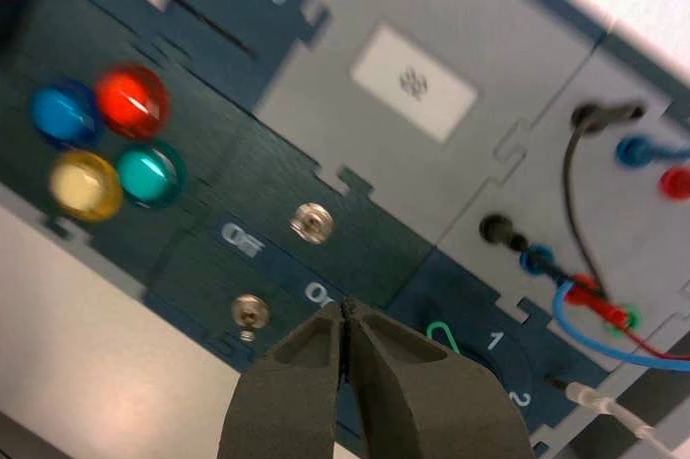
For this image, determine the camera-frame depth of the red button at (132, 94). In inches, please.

7 inches

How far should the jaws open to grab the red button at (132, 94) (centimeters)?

3 centimeters

